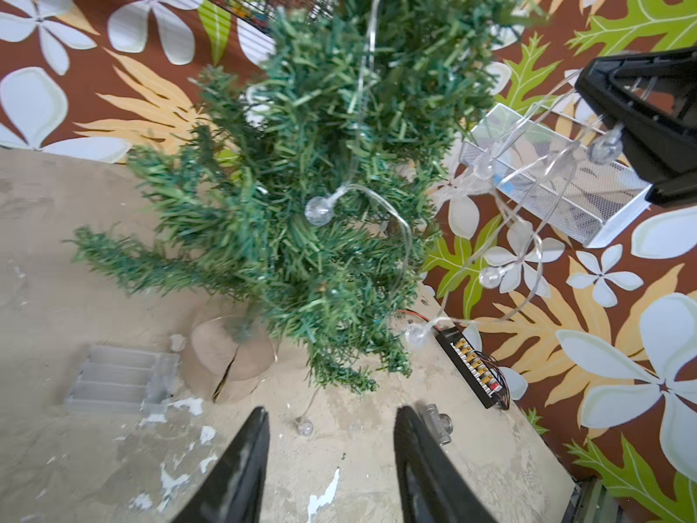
**Question:** How far is it from point column 168, row 171 over to point column 330, row 481 in m?
**Answer:** Approximately 0.317 m.

**Question:** How much more distant from the viewpoint is point column 531, row 483 than point column 370, row 17 in m?
**Answer:** Approximately 0.328 m.

**Question:** Please tell me the depth of point column 168, row 171 as seen from the camera. Measure in m.
**Answer:** Approximately 0.143 m.

